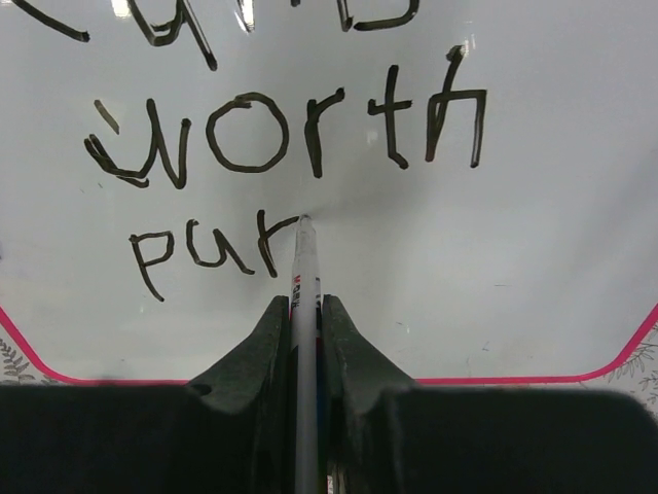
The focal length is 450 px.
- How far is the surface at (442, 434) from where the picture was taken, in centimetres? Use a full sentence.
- In camera coordinates, the surface at (442, 434) has a depth of 3.2 cm.
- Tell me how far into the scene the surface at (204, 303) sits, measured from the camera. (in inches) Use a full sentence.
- Looking through the camera, the surface at (204, 303) is about 8.9 in away.
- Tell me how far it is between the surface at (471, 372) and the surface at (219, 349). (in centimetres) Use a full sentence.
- The distance of the surface at (471, 372) from the surface at (219, 349) is about 15.0 cm.
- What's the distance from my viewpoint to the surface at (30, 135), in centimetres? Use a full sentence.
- The range from the camera to the surface at (30, 135) is 16.1 cm.
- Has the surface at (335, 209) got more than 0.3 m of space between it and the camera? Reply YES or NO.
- NO.
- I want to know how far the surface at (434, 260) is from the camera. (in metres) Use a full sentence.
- Looking through the camera, the surface at (434, 260) is about 0.209 m away.
